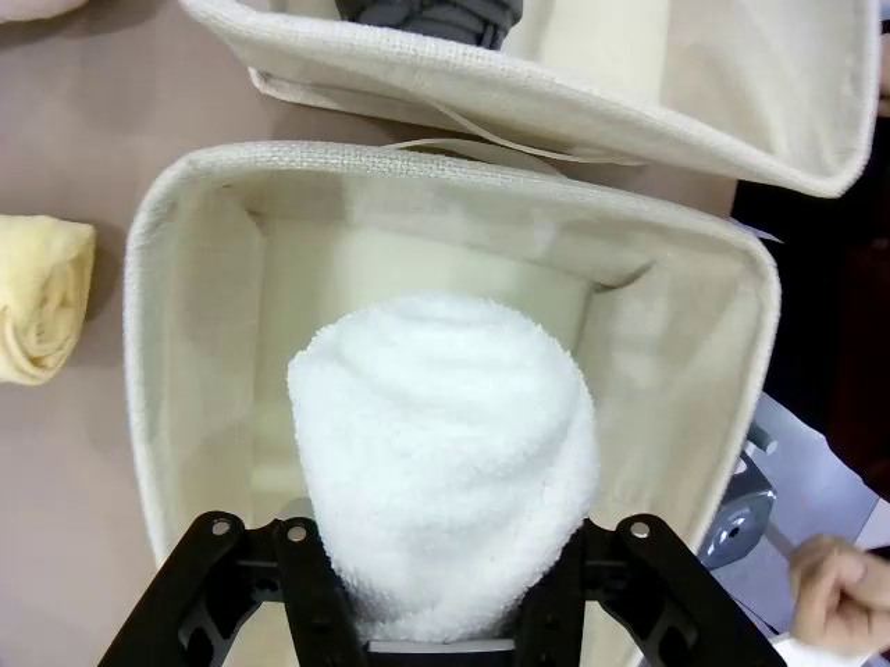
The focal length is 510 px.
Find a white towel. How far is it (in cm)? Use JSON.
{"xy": [442, 416], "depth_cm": 9.3}
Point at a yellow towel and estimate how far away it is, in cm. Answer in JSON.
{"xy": [45, 250], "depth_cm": 16.7}
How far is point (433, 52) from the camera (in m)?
0.100
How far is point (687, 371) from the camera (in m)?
0.227
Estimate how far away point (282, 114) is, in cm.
21.4
